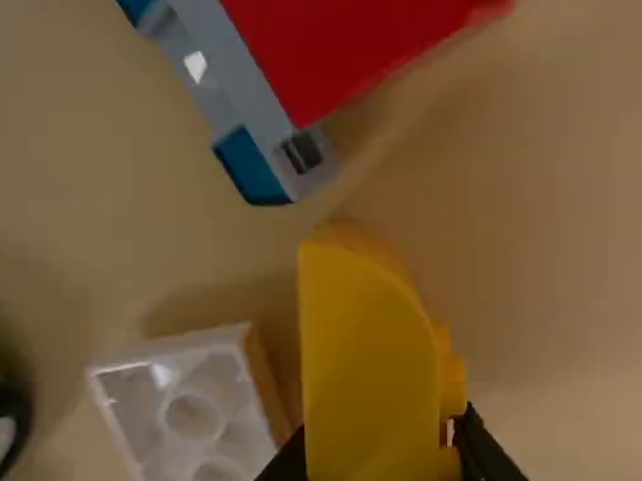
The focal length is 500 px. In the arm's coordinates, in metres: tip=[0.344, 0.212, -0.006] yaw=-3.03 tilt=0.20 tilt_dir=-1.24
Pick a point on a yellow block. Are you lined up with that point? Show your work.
Yellow block: at (368, 387)
Spot straight below the gripper: (389, 444)
Offset right in the image ~ -0.002 m
Offset up in the image ~ 0.023 m
Image right, in the arm's axes = (cos(yaw), sin(yaw)) = (cos(-3.03), sin(-3.03)) = (-0.994, -0.111)
Image up, in the arm's axes = (-sin(yaw), cos(yaw)) = (0.111, -0.994)
Move = offset right * image right + offset up * image up = -0.002 * (-0.994, -0.111) + 0.023 * (0.111, -0.994) = (0.005, -0.023) m
Target = tip + move = (0.344, 0.212) + (0.005, -0.023) = (0.349, 0.189) m
Length of the move = sqrt(0.005**2 + (-0.023)**2) = 0.024 m
Lined up (within 0.02 m)? 0.024 >= 0.02, so no
